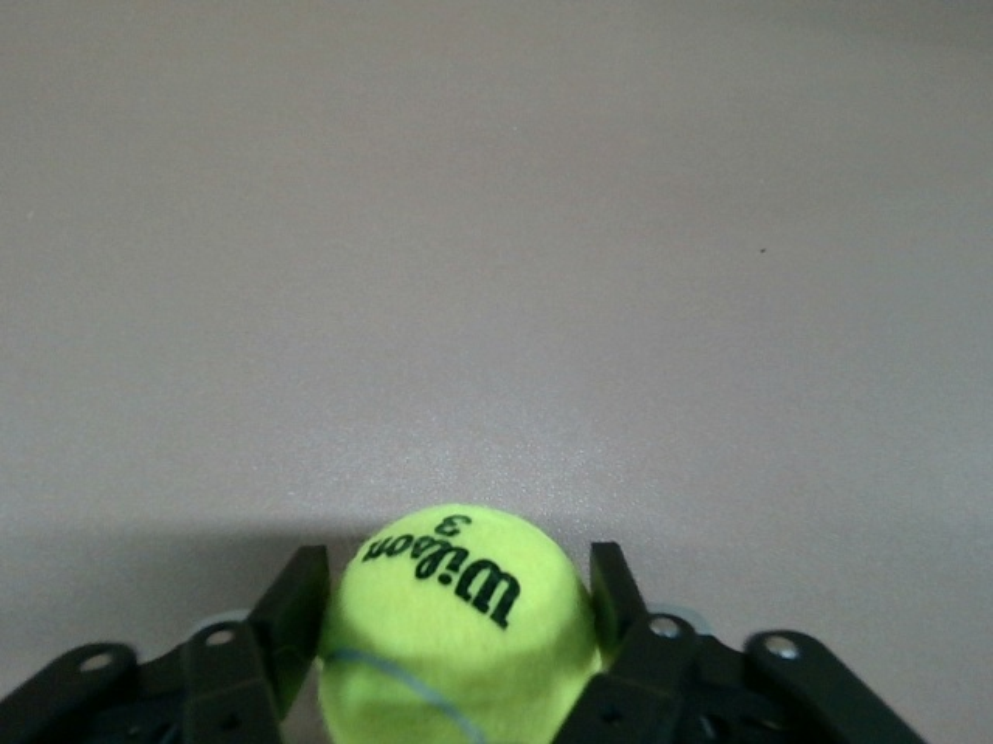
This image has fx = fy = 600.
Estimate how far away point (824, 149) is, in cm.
23.8
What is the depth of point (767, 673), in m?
0.10
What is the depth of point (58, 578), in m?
0.16
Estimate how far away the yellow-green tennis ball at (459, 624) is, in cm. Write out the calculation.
True span ≈ 5.9 cm
Opposite edges: (325, 624), (593, 624)
Span in pixels = 593 − 325 = 268 px
Distance = focal length × true span ÷ span in pixels = 600 × 5.9 ÷ 268 = 13.2 cm
